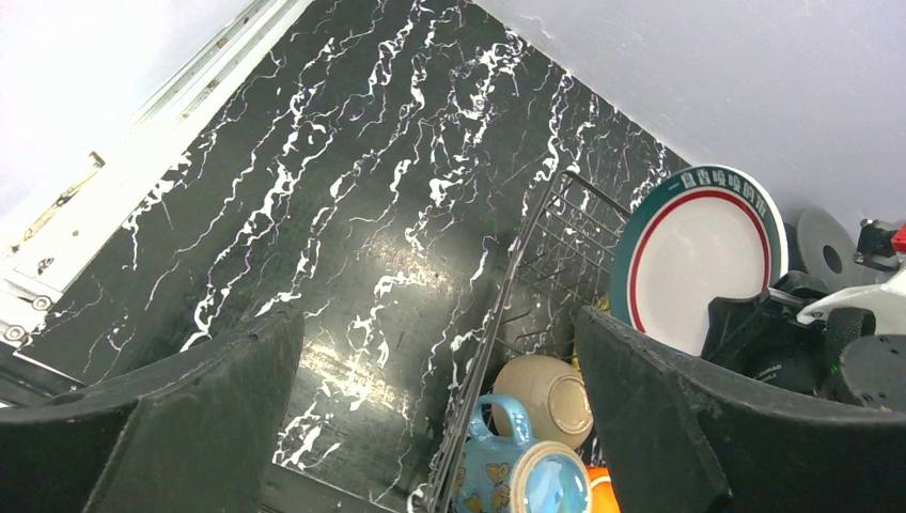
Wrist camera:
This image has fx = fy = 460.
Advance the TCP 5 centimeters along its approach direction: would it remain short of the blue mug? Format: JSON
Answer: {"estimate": false}
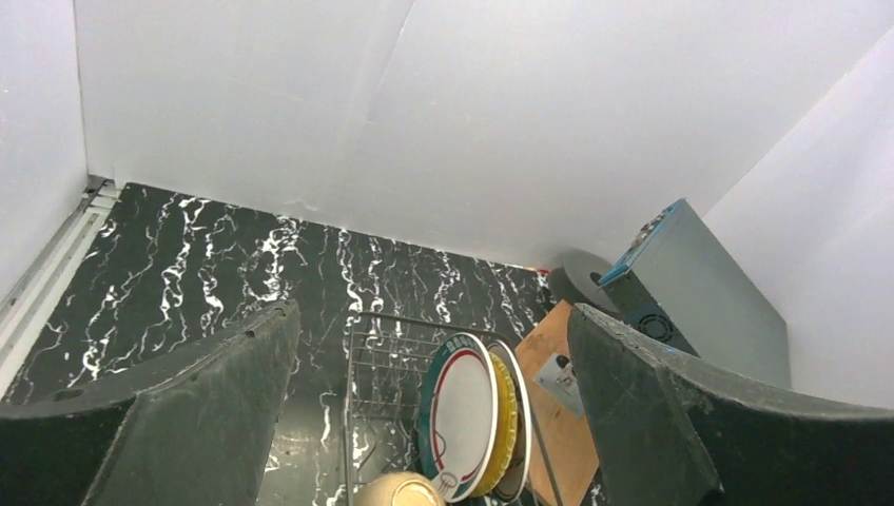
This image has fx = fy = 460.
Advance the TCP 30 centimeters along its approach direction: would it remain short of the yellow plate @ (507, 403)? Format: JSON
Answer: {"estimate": false}
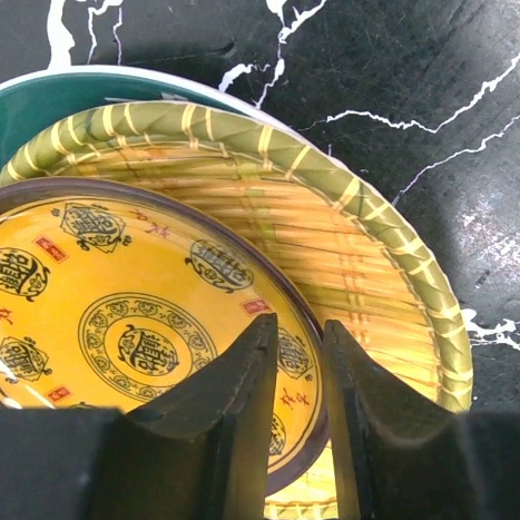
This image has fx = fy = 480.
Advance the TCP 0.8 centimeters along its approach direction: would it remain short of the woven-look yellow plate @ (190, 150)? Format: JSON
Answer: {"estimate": true}
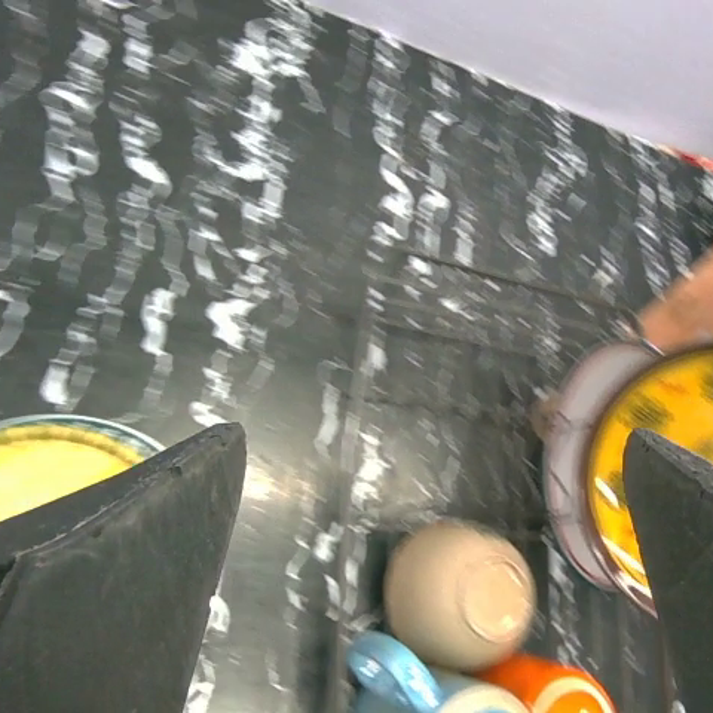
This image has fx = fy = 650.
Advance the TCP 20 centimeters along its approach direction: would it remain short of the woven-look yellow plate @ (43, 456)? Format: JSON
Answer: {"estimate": false}
